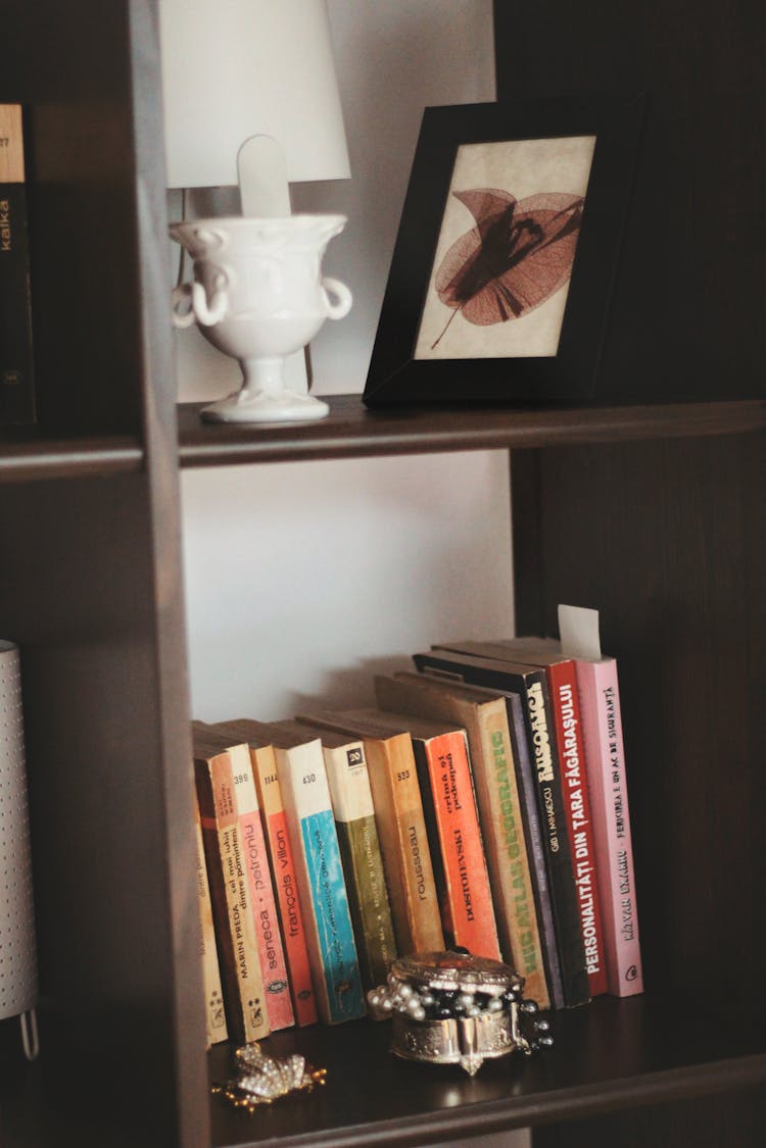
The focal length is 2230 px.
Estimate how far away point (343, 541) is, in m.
1.403
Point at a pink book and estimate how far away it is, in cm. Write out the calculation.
Location: (608, 806)
Opposite edges: (587, 613), (628, 995)
Span in the image = sqrt((628 - 587)^2 + (995 - 613)^2) = 384 px
Real span: about 22.0 cm
Depth = focal length * real span / span in the image = 2230 * 22.0 / 384 = 127.8 cm
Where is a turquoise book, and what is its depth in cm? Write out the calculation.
Location: (319, 871)
Opposite edges: (291, 722), (346, 1018)
Span in the image = sqrt((346 - 291)^2 + (1018 - 722)^2) = 301 px
Real span: about 16.6 cm
Depth = focal length * real span / span in the image = 2230 * 16.6 / 301 = 123.0 cm
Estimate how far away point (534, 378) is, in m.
1.202
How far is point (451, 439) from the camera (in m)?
1.109
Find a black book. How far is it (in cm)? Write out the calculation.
Location: (543, 792)
Opposite edges: (491, 658), (588, 999)
Span in the image = sqrt((588 - 491)^2 + (999 - 658)^2) = 355 px
Real span: about 20.2 cm
Depth = focal length * real span / span in the image = 2230 * 20.2 / 355 = 126.9 cm
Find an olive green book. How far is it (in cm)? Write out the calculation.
Location: (358, 852)
Opposite edges: (335, 733), (381, 981)
Span in the image = sqrt((381 - 335)^2 + (981 - 733)^2) = 252 px
Real span: about 14.0 cm
Depth = focal length * real span / span in the image = 2230 * 14.0 / 252 = 123.9 cm
